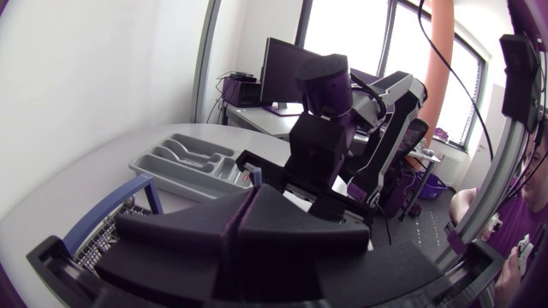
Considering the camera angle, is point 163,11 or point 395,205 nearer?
point 163,11

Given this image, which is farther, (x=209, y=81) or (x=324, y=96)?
(x=209, y=81)

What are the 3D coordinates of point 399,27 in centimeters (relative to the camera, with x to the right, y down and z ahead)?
(175.2, -146.8, 178.5)

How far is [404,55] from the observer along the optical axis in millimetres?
1917

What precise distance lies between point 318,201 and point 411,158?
6.591 ft

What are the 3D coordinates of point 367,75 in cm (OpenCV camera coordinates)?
(104.6, -65.7, 172.7)

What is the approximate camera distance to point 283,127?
1.225m

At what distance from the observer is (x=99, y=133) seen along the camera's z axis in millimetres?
575

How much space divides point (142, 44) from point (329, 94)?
2.946 feet

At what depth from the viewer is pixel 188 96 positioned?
129.7 cm

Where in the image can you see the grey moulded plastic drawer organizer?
(182, 160)

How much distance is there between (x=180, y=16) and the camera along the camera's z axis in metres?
0.872

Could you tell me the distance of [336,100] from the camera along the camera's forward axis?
181mm

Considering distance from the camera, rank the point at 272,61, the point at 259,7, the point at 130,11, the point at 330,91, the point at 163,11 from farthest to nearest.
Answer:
the point at 259,7 → the point at 272,61 → the point at 163,11 → the point at 130,11 → the point at 330,91

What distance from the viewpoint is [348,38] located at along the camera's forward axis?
2021mm

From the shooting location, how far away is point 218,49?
5.153 feet

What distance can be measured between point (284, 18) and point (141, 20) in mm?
1765

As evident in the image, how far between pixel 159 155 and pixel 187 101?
2.662ft
